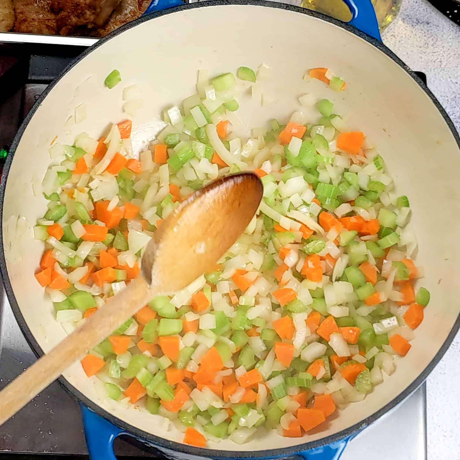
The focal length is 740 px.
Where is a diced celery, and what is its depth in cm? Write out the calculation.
Pixel: (135, 366)
Edge pixels: (123, 377), (147, 356)
Apparent size = sqrt((147 - 123)^2 + (377 - 356)^2) = 32 px
Physical size: about 1.9 cm
Distance = focal length * physical size / apparent size = 740 * 1.9 / 32 = 43.9 cm
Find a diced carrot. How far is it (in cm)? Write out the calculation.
Pixel: (291, 132)
Edge pixels: (278, 140), (305, 126)
Apparent size = sqrt((305 - 278)^2 + (140 - 126)^2) = 30 px
Physical size: about 2.0 cm
Distance = focal length * physical size / apparent size = 740 * 2.0 / 30 = 49.3 cm
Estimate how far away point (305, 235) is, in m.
0.47
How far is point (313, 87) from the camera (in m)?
0.48
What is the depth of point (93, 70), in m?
0.44
